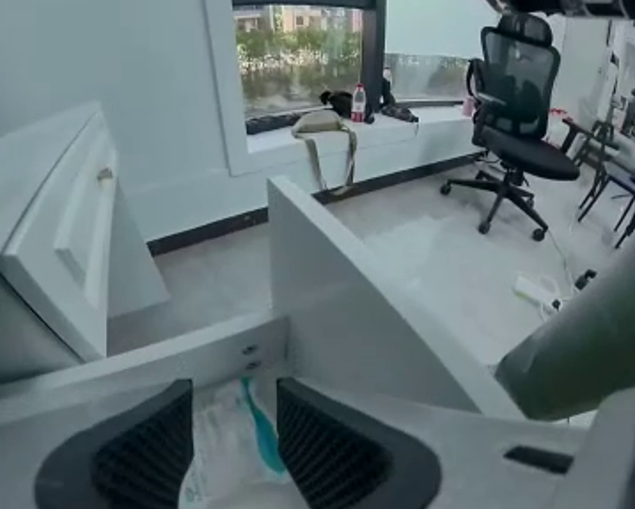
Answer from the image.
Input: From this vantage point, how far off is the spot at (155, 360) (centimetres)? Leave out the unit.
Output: 16.3
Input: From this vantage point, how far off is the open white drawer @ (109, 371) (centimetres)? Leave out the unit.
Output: 14.7
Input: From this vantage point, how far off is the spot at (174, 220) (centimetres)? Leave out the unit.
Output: 106.0
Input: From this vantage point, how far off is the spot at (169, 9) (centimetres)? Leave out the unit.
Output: 58.8
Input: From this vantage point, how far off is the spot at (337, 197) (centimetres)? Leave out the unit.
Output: 153.8
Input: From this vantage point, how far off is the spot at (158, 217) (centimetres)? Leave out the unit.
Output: 100.4
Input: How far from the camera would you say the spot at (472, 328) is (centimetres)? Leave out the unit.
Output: 106.1
